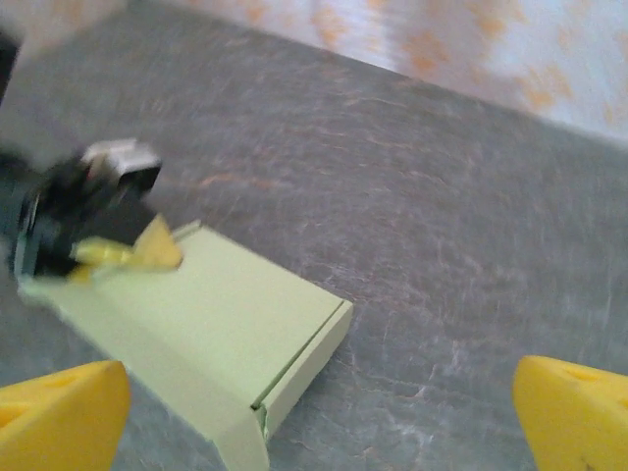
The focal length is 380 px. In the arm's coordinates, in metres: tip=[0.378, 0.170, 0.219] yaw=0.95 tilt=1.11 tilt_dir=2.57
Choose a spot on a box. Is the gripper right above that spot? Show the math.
Box: pixel (216, 324)
Where the gripper would land: (352, 468)
Error right in the image ≈ -0.079 m
Error up in the image ≈ 0.073 m
Image right, in the arm's axes = (cos(yaw), sin(yaw)) = (cos(0.95), sin(0.95)) = (0.582, 0.813)
Image up, in the arm's axes = (-sin(yaw), cos(yaw)) = (-0.813, 0.582)
Move = error right * image right + error up * image up = -0.079 * (0.582, 0.813) + 0.073 * (-0.813, 0.582) = (-0.105, -0.022) m
New position = tip + move = (0.378, 0.170) + (-0.105, -0.022) = (0.273, 0.148) m
Length of the move = sqrt((-0.105)^2 + (-0.022)^2) = 0.107 m
Lined up (within 0.02 m)? 0.107 >= 0.02, so no
